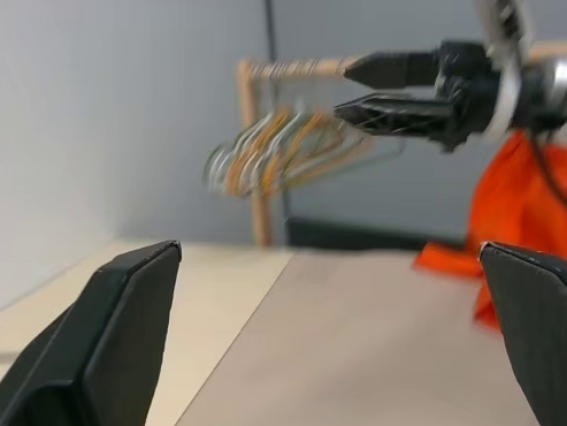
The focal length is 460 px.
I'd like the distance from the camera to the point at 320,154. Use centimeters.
72.5 centimeters.
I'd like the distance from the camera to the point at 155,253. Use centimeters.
9.1 centimeters.
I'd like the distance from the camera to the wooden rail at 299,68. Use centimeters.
70.4 centimeters.
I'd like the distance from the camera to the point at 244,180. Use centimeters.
68.5 centimeters.
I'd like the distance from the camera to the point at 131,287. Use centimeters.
7.4 centimeters.
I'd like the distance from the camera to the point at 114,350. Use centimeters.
6.7 centimeters.
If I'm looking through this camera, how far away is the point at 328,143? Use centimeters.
72.8 centimeters.
